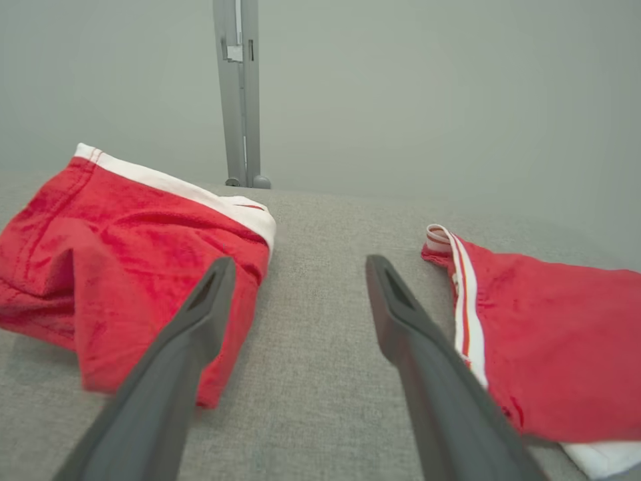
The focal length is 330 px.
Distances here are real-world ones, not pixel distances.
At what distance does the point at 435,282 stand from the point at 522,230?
0.155 meters

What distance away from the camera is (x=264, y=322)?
0.218 m

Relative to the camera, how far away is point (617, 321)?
0.748 feet

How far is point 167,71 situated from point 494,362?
596 millimetres

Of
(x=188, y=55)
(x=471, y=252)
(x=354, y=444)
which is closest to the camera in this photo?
(x=354, y=444)

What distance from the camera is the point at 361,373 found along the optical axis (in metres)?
0.198

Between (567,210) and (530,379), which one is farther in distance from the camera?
(567,210)

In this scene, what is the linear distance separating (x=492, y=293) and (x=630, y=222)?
61.6 centimetres

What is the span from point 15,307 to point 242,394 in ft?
0.404

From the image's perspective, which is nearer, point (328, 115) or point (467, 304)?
point (467, 304)

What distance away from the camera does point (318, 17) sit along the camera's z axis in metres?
0.475

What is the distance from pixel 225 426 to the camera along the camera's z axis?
0.164 metres

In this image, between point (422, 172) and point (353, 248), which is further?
point (422, 172)

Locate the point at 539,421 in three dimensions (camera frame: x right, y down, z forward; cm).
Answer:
(10.6, 8.8, 16.8)

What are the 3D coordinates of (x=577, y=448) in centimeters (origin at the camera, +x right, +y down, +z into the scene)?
(13.0, 10.6, 17.4)

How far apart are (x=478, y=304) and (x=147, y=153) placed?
0.616 m

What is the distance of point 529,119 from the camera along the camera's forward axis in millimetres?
557

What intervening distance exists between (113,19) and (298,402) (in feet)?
2.000

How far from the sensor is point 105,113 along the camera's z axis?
0.565m

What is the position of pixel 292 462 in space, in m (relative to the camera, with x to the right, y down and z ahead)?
(-0.014, 0.107, 0.157)

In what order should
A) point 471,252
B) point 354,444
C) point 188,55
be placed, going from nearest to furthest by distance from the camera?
point 354,444 → point 471,252 → point 188,55

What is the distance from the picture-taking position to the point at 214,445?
15.7cm

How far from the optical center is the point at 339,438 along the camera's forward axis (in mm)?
169
